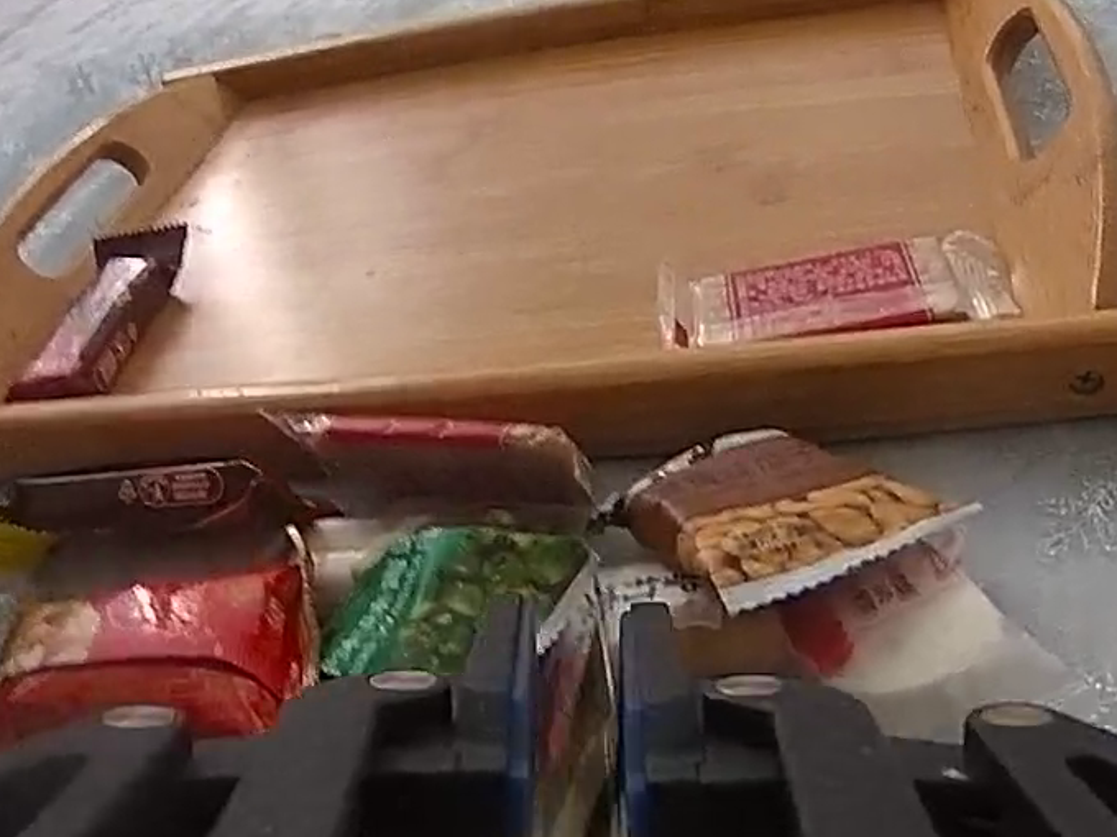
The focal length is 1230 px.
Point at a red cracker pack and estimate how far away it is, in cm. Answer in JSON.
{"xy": [832, 289], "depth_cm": 29.5}
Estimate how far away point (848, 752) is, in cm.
8.3
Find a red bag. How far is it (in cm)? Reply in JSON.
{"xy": [150, 654], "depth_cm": 21.2}
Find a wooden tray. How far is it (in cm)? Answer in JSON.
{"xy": [528, 199], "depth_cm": 38.8}
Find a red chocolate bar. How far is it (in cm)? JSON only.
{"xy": [101, 322], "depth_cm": 35.5}
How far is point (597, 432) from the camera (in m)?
0.28
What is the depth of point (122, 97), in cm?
55.0
